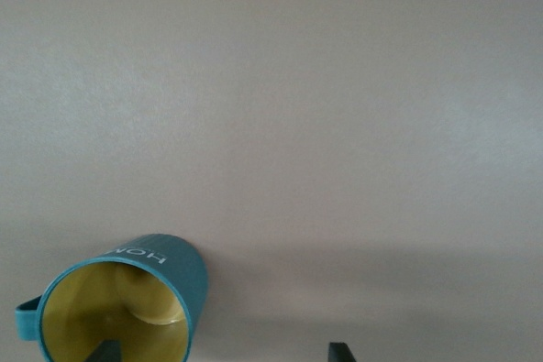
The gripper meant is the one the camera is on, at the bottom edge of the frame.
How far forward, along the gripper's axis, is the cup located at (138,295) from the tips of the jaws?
119 millimetres.
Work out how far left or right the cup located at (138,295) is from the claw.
Left: 79 millimetres.
